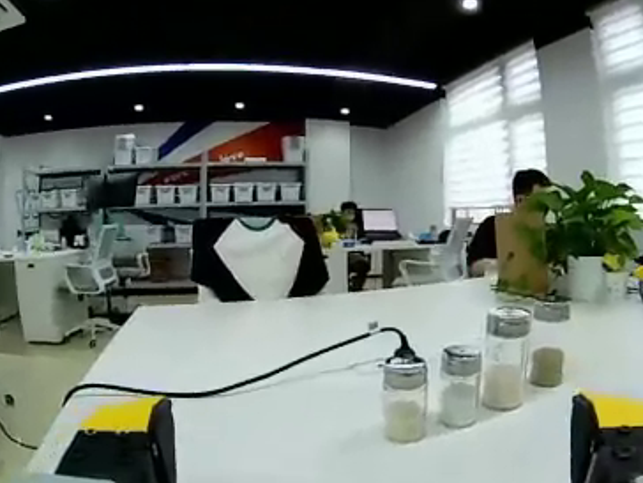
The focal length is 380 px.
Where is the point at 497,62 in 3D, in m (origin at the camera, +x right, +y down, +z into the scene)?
(1.773, -1.880, 3.227)

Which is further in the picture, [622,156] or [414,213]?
[414,213]

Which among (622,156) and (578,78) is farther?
(578,78)

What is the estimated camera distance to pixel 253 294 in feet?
3.795

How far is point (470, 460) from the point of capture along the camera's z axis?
11.53 inches

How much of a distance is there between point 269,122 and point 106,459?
5.612 m

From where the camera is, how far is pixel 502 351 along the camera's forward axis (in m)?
0.375

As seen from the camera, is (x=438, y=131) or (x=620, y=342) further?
(x=438, y=131)

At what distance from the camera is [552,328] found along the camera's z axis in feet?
1.340

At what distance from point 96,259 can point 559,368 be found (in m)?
3.199

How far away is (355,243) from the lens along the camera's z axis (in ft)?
10.472

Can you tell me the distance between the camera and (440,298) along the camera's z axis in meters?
1.052

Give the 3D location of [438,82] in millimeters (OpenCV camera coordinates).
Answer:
(1396, -1968, 4102)

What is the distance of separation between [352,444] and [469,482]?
0.130 meters

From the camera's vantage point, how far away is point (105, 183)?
3.198 metres

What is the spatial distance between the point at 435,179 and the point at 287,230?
366.1 centimetres

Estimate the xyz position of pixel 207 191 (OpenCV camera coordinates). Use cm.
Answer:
(-156.8, -66.3, 488.1)

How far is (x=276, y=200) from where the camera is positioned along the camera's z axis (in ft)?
16.647

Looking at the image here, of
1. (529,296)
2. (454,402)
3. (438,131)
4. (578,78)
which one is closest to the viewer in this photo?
(454,402)

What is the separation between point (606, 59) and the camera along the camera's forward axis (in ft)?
6.319

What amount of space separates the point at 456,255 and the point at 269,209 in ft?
9.916

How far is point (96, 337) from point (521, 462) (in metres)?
3.406

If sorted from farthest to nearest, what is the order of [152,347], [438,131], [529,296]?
[438,131] → [529,296] → [152,347]
